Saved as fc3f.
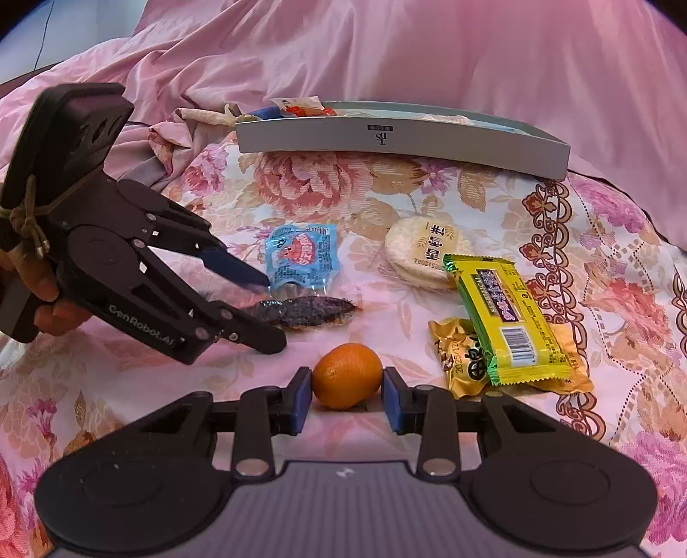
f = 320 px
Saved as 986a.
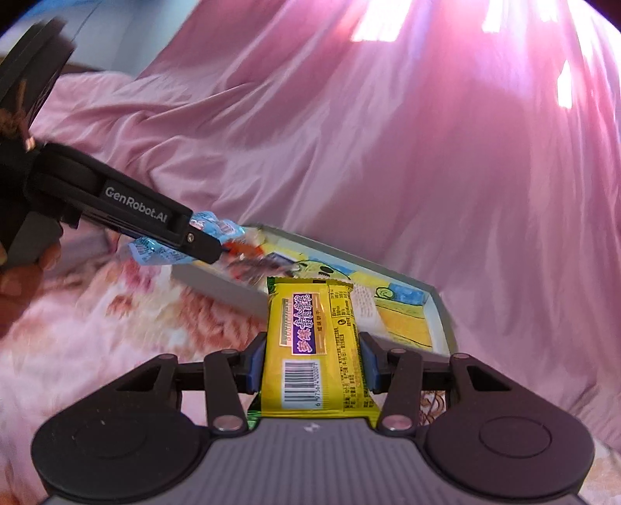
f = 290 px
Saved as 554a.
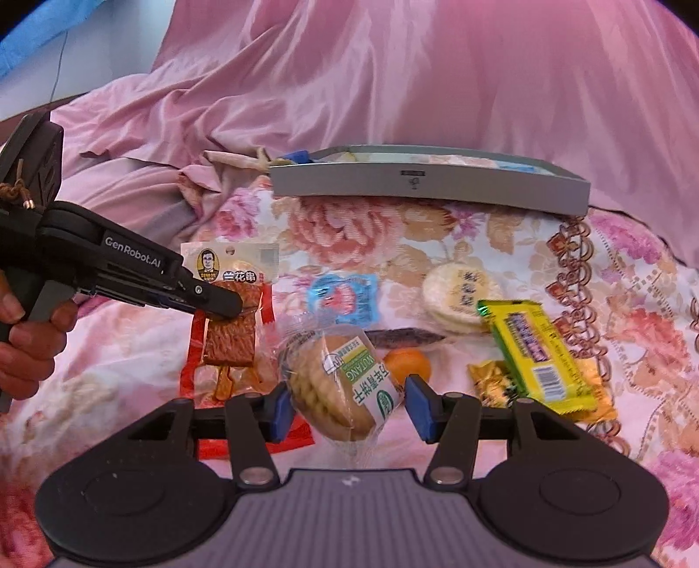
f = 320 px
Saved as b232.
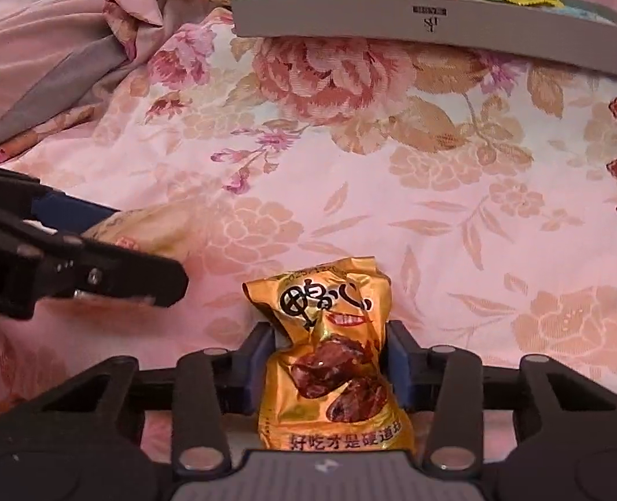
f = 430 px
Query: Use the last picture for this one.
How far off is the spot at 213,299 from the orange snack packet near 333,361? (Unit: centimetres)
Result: 7.9
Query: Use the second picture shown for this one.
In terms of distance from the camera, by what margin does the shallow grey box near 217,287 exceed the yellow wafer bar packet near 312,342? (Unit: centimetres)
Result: 17.2
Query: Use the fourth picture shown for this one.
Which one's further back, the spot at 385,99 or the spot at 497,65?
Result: spot at 385,99
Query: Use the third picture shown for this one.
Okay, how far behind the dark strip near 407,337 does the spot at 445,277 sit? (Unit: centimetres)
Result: 5.5
